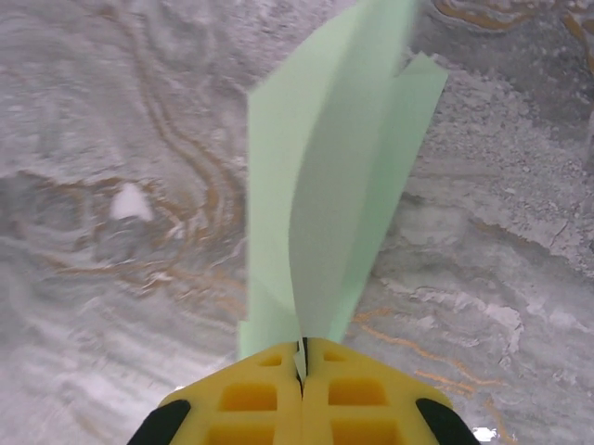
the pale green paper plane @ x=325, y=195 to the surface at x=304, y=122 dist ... 3.1 centimetres
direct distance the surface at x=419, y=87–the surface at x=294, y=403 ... 12.4 centimetres
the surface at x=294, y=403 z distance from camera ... 6.2 centimetres
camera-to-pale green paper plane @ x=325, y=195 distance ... 14.9 centimetres
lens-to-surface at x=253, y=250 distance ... 15.7 centimetres
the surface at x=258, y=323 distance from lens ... 15.7 centimetres
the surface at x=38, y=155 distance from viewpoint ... 18.0 centimetres
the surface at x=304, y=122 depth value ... 15.0 centimetres
